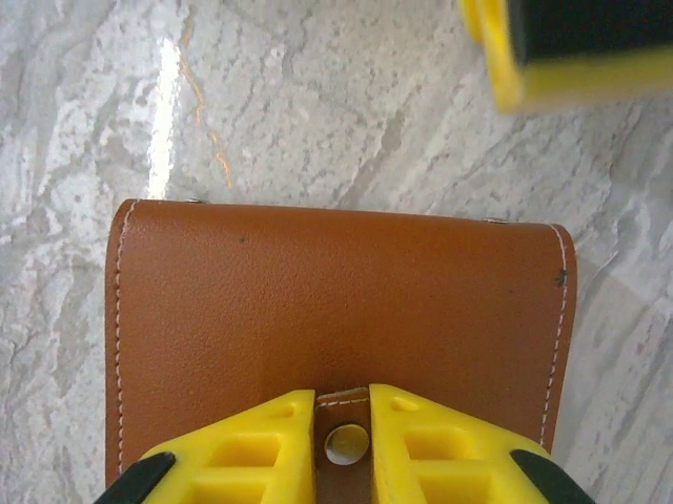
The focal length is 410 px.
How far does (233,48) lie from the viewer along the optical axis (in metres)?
0.107

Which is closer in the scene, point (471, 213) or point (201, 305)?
point (201, 305)

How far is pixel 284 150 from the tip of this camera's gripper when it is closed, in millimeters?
66

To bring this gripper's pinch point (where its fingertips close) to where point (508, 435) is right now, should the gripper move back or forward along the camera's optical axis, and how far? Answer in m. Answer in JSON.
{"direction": "back", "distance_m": 0.026}

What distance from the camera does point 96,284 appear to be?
11.0cm

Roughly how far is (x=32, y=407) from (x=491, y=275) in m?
0.126

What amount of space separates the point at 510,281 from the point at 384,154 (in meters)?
0.046

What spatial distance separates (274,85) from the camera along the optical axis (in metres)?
0.108

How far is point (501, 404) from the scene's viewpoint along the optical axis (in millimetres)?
93

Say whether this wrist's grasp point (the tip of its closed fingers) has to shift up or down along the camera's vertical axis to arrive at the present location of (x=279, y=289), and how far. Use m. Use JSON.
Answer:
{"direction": "up", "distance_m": 0.027}

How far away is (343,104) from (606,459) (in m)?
0.124

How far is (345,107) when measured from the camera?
0.109m

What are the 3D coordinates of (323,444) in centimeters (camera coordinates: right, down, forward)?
(-0.3, 4.1, 8.8)

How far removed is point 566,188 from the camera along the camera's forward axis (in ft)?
0.363

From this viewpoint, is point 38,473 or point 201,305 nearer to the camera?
point 201,305

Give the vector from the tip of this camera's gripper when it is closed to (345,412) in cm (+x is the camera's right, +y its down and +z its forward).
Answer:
(0.1, -0.1, -0.5)

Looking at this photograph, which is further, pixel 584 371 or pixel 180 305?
pixel 584 371

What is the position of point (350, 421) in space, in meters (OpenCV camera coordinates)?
(0.003, 0.036, 0.088)

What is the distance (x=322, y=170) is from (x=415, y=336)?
0.162ft

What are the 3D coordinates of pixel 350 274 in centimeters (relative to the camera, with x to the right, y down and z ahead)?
(0.3, 0.5, 9.1)

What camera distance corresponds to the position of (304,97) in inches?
4.26

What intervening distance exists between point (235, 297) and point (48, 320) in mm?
60

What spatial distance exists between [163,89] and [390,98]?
2.37 inches

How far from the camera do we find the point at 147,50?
0.107 meters

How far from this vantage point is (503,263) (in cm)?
9.2
